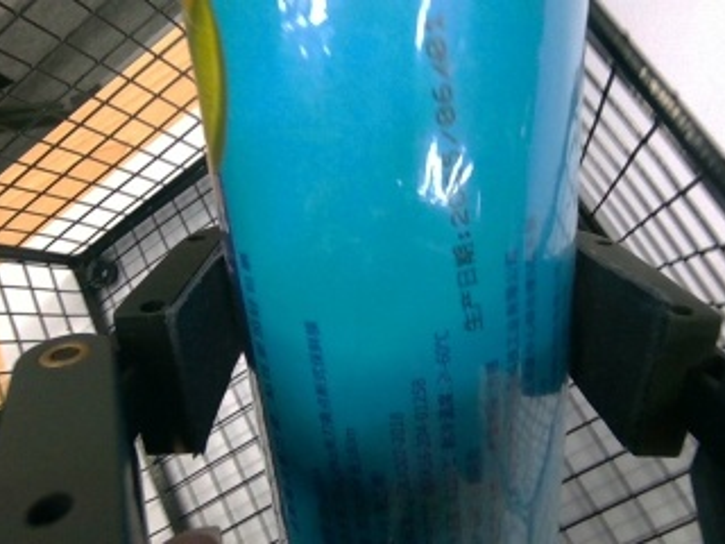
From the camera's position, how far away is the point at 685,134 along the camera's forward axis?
0.10 metres

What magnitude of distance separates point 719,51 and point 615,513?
0.16 m

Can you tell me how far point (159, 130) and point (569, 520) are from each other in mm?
211

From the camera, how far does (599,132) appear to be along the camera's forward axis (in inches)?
6.84

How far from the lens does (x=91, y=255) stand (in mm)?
244

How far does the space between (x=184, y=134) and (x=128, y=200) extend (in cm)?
4.8

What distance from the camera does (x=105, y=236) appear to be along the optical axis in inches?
9.51

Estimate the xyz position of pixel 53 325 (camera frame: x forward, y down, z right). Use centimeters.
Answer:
(23.7, 2.6, -15.0)

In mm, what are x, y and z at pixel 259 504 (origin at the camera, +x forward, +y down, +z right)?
(200, 95, -42)

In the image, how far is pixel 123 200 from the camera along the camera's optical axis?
0.23m

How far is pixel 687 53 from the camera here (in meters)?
0.17

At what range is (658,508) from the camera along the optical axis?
156mm

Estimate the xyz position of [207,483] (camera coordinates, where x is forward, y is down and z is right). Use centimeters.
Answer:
(20.8, 9.0, -6.6)

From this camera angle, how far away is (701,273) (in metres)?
0.16

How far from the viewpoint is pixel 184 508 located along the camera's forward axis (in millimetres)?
207

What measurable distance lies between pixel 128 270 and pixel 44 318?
0.151 ft
